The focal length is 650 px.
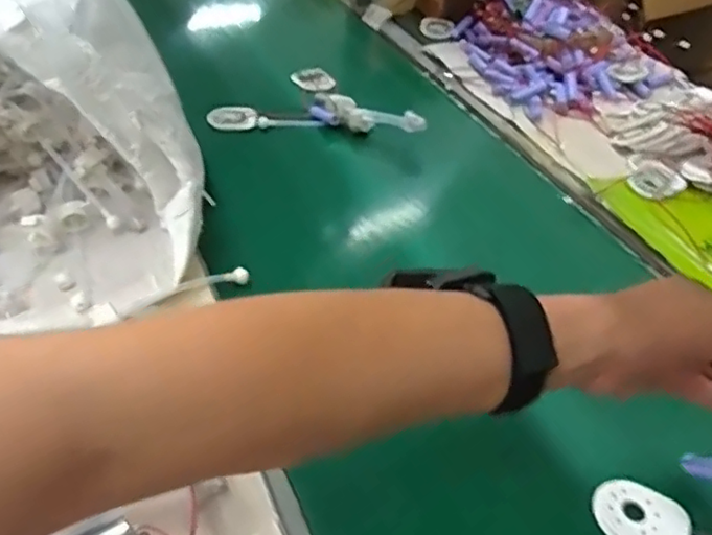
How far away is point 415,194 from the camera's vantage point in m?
0.800

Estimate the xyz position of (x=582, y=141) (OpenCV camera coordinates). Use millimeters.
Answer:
(277, -154, 792)

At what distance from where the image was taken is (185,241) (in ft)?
1.855

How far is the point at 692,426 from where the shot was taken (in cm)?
47.2

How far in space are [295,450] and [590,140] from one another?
64.7 centimetres

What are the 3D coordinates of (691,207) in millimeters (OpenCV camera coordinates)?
(362, -66, 706)

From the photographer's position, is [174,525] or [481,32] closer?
[174,525]

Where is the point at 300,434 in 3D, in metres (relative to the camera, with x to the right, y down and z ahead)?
(-0.023, 0.067, 0.271)

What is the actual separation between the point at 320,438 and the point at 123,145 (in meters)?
0.355

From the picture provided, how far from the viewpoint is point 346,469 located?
0.459 meters

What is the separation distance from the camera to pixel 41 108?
2.023 ft

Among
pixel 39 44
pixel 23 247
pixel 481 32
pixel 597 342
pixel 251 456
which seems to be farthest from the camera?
pixel 481 32

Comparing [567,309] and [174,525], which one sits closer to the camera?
[567,309]

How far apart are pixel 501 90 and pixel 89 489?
31.01 inches

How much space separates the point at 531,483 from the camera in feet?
1.567

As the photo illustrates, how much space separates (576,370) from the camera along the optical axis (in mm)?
341

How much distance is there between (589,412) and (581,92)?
546 mm

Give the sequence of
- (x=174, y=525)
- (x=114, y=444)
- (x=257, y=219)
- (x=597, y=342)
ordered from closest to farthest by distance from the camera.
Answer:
(x=114, y=444) < (x=597, y=342) < (x=174, y=525) < (x=257, y=219)

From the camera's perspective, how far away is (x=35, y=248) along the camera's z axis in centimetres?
58.2

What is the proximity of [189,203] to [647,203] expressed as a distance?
1.570 feet

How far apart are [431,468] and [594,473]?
116mm

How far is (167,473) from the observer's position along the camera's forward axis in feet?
0.824

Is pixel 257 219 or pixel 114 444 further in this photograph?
pixel 257 219
